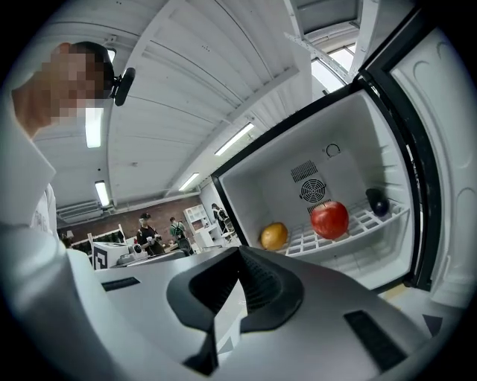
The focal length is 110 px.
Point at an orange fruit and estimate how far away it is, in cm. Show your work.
Position in the image: (273, 235)
Edge pixels: (259, 236), (288, 236)
Apparent span = 288 - 259 = 29 px
True span ≈ 7.4 cm
Distance from the camera = focal length × true span / apparent span = 110 × 7.4 / 29 = 28.1 cm
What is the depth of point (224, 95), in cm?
162.7
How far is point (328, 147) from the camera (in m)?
0.300
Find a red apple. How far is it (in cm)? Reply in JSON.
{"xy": [329, 219], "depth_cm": 17.5}
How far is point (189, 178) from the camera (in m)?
3.526
